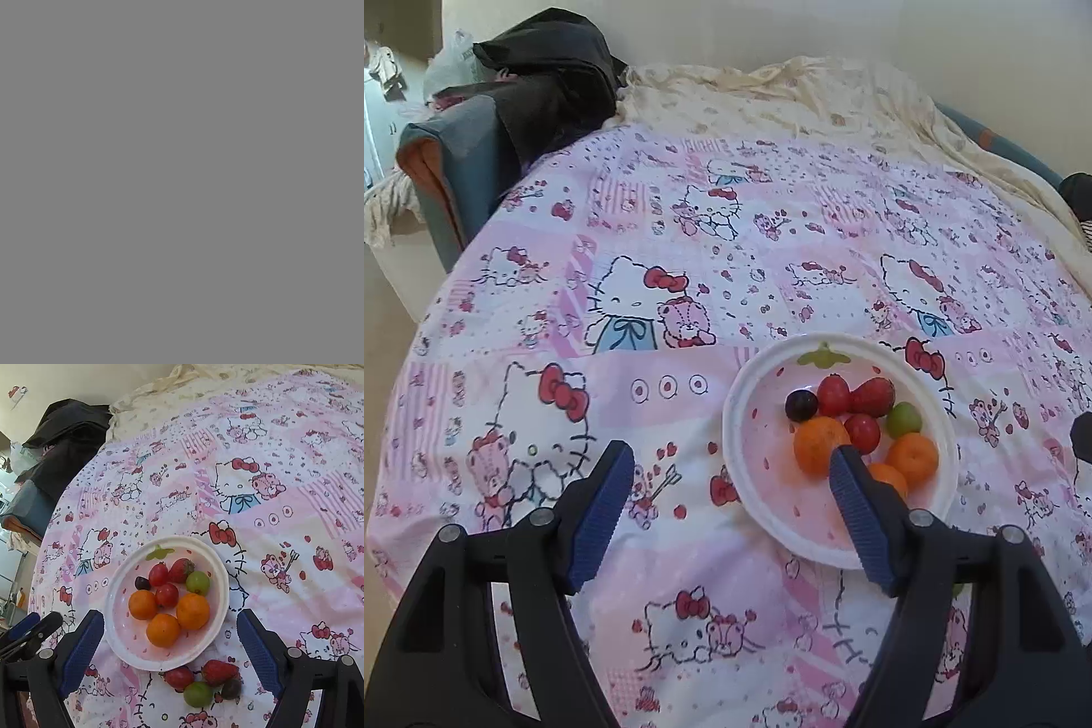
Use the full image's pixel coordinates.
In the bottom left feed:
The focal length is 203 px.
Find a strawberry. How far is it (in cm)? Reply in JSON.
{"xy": [181, 570], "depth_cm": 27.2}
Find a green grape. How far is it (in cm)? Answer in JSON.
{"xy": [197, 583], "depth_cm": 25.1}
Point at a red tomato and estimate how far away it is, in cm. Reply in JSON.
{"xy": [180, 678], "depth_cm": 20.2}
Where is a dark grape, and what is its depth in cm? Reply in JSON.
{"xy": [142, 583], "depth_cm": 30.2}
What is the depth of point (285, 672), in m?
0.06
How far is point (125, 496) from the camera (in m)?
0.46
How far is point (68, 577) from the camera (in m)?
0.39
